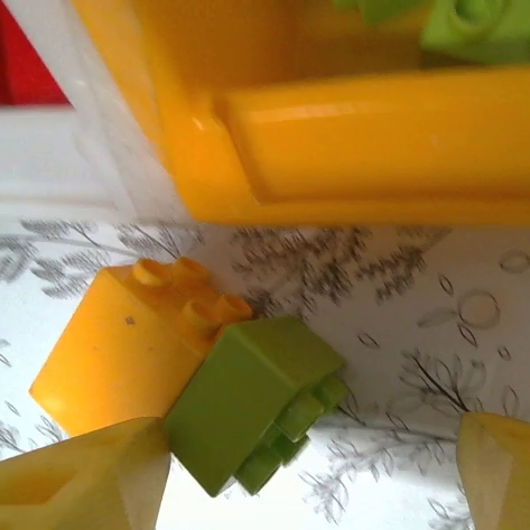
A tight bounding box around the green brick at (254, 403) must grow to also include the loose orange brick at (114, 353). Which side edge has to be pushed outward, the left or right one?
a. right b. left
b
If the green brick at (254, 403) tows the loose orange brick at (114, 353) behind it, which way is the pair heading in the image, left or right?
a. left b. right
b
